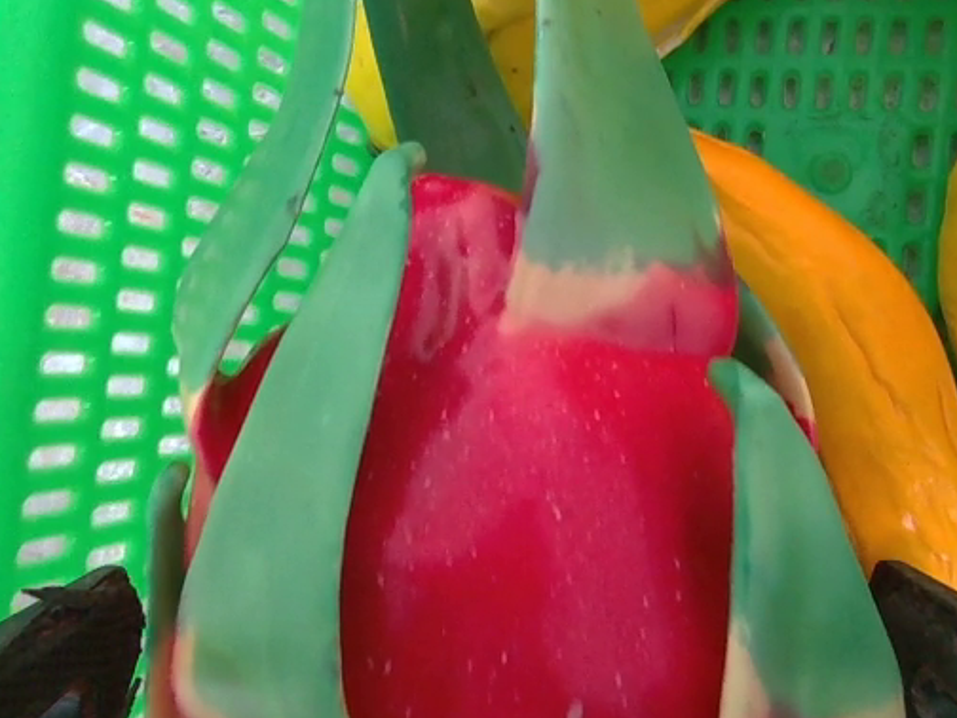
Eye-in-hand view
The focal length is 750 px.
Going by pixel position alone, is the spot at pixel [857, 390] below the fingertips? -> no
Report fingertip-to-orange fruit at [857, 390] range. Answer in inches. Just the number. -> 2.8
